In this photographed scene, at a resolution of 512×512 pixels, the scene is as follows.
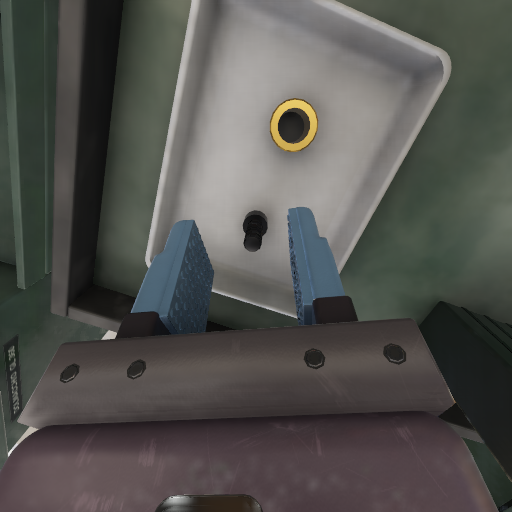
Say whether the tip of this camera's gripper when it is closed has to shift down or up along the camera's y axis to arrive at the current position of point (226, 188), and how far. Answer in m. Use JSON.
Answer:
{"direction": "up", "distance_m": 0.037}

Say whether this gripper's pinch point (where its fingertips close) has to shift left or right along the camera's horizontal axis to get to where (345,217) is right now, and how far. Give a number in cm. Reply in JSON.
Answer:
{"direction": "right", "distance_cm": 6.2}

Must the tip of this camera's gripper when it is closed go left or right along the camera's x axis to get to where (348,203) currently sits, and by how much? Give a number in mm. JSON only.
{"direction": "right", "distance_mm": 63}

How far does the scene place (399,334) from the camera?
61mm

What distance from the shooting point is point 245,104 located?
0.477 ft

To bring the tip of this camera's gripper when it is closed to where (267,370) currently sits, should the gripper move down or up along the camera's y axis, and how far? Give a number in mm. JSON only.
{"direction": "down", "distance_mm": 32}

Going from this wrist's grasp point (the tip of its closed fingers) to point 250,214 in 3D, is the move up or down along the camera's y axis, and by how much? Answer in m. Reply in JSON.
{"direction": "up", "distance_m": 0.020}

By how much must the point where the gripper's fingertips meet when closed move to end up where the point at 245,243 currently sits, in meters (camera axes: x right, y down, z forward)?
(-0.001, -0.001, 0.008)

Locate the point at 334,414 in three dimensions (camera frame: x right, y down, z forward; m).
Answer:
(0.016, 0.033, 0.054)

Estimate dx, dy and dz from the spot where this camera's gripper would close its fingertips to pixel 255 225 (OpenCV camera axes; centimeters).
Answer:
(0.4, -1.2, 2.2)

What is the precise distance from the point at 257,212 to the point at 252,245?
3.6 centimetres

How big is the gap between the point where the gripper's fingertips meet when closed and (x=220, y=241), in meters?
0.054

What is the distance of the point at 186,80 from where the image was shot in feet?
0.412

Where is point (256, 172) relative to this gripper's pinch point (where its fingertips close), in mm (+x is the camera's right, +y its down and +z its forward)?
(5, -45, 29)

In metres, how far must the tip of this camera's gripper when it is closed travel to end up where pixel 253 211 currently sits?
0.044

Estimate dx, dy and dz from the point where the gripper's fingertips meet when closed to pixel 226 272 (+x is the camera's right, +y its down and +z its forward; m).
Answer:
(-0.017, 0.018, 0.057)

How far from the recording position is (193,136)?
0.497ft

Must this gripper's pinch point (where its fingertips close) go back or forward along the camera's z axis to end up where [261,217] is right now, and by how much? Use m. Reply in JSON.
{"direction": "forward", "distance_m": 0.031}
